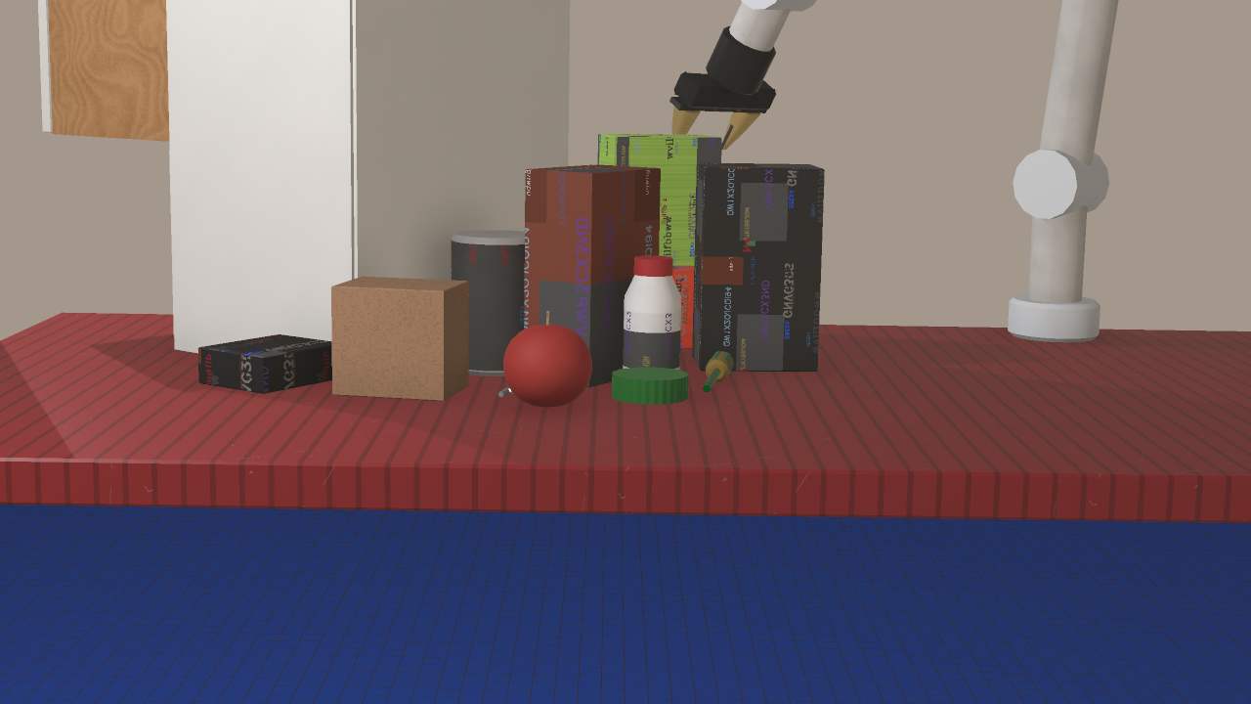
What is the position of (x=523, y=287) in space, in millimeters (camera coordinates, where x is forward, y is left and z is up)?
(1403, 80, 50)

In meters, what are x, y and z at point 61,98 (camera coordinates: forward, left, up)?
(1.586, 0.503, 0.226)

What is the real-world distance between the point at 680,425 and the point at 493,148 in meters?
0.362

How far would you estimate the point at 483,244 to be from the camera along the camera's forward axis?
54.75 inches

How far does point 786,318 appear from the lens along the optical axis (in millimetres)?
1448

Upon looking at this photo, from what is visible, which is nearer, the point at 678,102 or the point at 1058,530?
the point at 678,102

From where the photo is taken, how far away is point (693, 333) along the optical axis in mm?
1508

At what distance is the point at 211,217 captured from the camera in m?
1.464

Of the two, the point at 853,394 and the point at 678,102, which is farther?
the point at 678,102

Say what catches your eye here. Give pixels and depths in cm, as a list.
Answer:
- bottle (652,316): 135.8 cm
- cap (650,385): 130.5 cm

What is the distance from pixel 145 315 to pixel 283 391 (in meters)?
0.431

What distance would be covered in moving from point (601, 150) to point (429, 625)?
1.972m

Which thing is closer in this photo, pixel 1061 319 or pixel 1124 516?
pixel 1124 516

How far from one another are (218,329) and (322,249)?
0.480ft

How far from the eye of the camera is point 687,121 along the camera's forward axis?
72.95 inches

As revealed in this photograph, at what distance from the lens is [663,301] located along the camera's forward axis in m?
1.357

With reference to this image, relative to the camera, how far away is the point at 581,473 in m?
1.104

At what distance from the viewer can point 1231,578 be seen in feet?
12.631
